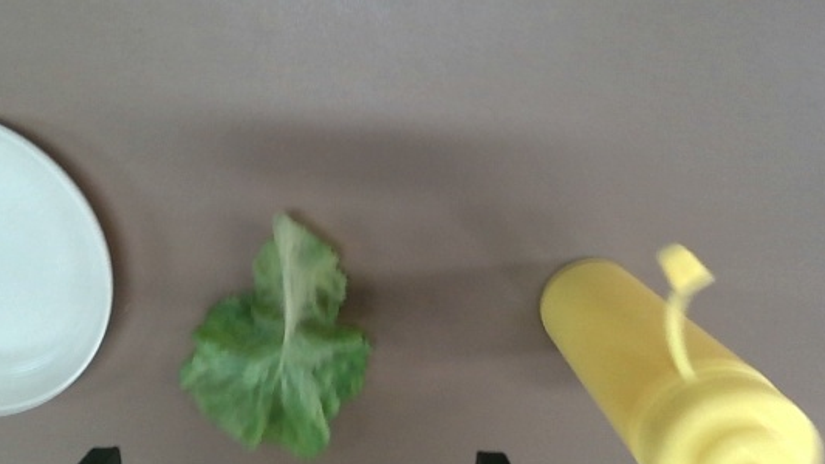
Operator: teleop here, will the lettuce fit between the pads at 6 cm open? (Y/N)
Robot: N.
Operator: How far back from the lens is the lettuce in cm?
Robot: Approx. 38.6 cm.
